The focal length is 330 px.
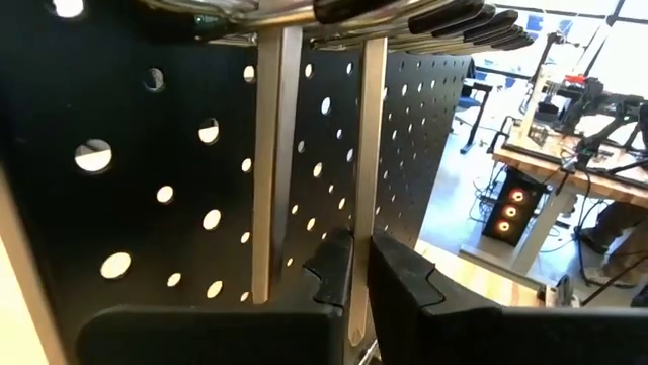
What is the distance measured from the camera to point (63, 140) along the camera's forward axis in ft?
0.203

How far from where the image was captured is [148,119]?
7.4 cm

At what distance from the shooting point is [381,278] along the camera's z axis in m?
0.080

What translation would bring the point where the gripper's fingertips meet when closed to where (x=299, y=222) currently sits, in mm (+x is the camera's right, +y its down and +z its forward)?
(-22, -4, 24)

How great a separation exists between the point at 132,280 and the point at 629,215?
2752 mm

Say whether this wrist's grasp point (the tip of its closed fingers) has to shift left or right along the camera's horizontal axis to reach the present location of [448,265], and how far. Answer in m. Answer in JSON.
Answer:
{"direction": "right", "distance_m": 0.226}

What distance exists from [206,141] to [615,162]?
2.447 meters

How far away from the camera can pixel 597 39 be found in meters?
3.470

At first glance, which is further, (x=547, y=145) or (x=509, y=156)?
(x=547, y=145)

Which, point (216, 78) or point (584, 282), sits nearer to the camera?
point (216, 78)

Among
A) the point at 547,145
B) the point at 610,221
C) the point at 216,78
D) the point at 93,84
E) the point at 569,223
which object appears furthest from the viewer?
the point at 569,223

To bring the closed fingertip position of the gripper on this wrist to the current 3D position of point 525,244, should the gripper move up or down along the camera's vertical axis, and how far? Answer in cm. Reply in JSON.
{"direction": "down", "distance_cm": 36.8}

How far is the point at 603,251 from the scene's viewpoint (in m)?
2.245

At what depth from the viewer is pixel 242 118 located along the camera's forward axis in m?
0.096

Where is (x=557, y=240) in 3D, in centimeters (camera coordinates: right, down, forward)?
(175.6, 42.2, 247.9)

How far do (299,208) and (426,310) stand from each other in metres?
0.081

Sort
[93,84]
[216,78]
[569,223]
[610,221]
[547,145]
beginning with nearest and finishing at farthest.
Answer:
[93,84] → [216,78] → [547,145] → [610,221] → [569,223]

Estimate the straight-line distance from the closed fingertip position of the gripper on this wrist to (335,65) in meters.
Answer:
0.065

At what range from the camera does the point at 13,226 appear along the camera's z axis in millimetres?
61

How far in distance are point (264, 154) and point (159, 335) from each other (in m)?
0.050

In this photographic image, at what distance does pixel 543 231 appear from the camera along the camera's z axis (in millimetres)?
2022

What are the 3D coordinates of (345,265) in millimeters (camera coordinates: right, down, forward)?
(4, 18, 76)

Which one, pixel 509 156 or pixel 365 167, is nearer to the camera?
pixel 365 167

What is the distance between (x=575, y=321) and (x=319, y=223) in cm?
11.7

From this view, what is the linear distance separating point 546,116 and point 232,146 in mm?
2961

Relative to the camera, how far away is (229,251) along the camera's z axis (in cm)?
10.6

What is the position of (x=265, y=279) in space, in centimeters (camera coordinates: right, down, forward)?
(-1.6, 2.5, 8.7)
